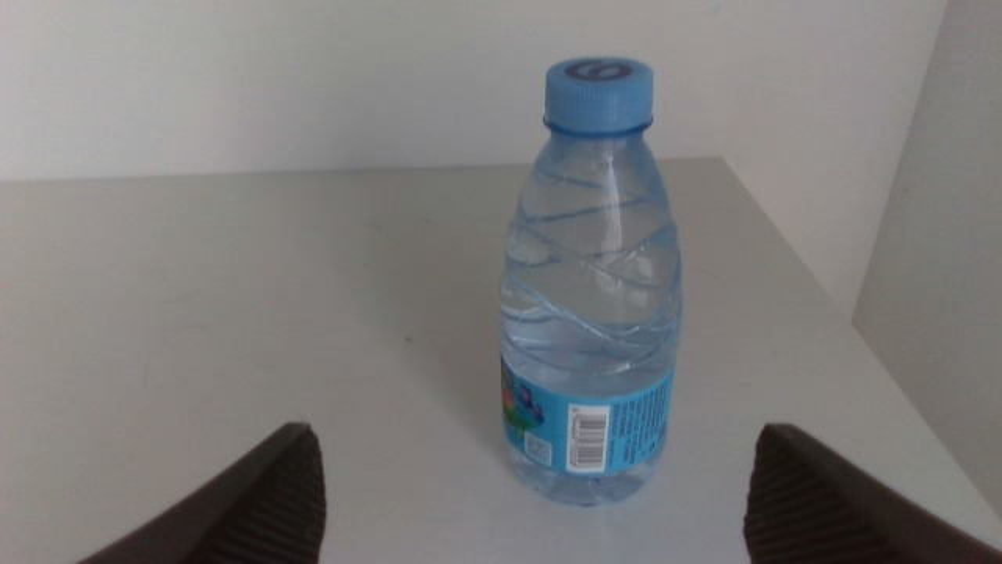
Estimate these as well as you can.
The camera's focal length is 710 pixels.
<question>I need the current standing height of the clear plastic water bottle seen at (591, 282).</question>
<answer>I'd say 16.5 centimeters.</answer>
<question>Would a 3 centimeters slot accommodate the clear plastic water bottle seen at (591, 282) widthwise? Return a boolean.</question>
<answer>False</answer>
